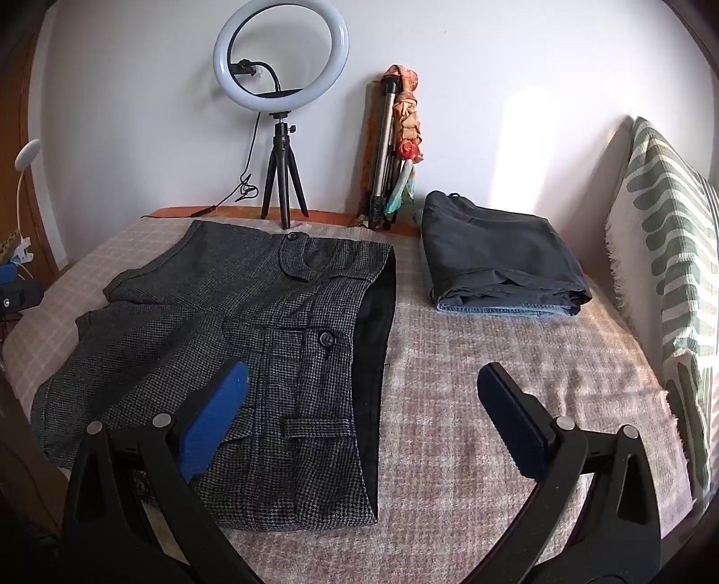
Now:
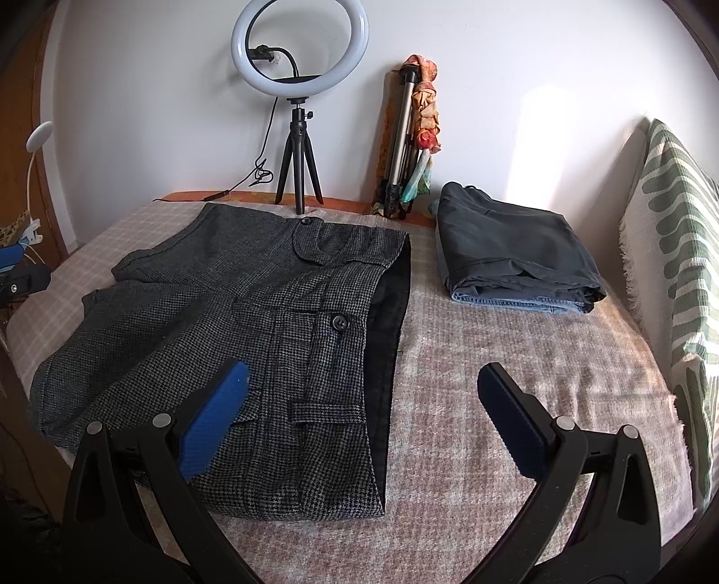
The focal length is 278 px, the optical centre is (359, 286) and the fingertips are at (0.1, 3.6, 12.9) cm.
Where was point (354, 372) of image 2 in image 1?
[342, 386]
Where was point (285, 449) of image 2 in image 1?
[280, 464]
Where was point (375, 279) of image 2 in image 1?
[361, 294]
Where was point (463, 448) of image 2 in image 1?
[451, 455]
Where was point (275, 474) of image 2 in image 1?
[271, 487]
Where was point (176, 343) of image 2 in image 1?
[170, 364]
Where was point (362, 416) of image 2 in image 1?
[352, 429]
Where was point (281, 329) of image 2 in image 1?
[270, 348]
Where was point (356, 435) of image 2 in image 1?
[346, 448]
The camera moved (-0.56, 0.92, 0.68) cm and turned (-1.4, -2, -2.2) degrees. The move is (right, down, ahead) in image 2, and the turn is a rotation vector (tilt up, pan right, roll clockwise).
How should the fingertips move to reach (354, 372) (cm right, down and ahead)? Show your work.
In image 1: (342, 386)
Lens distortion: small
Corrected for the turn = (342, 386) rotated by (1.4, 2, 2.2) degrees = (348, 378)
Parallax in x = 348 - 354 = -6 px, too small to triangulate
Depth ≈ 23.4 cm
Right of the camera ≈ -0.5 cm
Down from the camera ≈ 7.4 cm
From the fingertips = (right, down, depth) - fingertips = (-0.5, 7.4, 23.4) - (0.1, 3.6, 12.9) = (-0.6, 3.8, 10.5) cm
Between the fingers? no
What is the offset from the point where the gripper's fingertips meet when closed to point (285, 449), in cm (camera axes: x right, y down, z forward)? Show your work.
In image 1: (280, 464)
Lens distortion: too large to triangulate
Depth ≈ 17.2 cm
Right of the camera ≈ -5.4 cm
Down from the camera ≈ 11.9 cm
From the fingertips = (right, down, depth) - fingertips = (-5.4, 11.9, 17.2) - (0.1, 3.6, 12.9) = (-5.5, 8.3, 4.3) cm
Between the fingers? no
